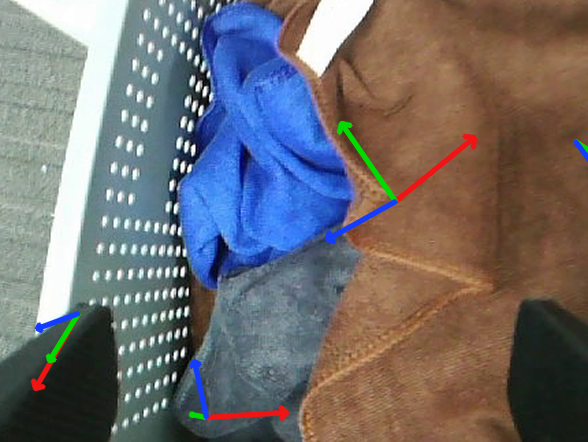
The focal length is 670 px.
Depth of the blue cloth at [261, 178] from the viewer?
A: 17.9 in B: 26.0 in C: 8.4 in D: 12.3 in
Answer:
D
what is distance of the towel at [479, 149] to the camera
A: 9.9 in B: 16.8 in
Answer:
A
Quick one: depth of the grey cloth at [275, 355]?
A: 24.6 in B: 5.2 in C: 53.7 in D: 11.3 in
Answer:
D
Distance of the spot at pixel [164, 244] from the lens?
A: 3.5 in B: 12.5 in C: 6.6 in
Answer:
B
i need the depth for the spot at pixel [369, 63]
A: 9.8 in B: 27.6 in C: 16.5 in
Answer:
A
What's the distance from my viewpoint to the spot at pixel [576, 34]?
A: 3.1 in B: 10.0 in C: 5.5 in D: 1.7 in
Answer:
B
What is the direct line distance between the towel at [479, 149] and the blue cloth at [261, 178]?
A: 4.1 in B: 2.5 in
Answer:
A
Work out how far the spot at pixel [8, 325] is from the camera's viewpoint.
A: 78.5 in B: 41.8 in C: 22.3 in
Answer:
B
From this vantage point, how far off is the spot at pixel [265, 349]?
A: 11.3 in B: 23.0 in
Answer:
A
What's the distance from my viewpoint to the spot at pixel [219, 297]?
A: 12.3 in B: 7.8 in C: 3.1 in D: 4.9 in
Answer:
A
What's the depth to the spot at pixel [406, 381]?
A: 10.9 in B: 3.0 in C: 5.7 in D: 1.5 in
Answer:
A
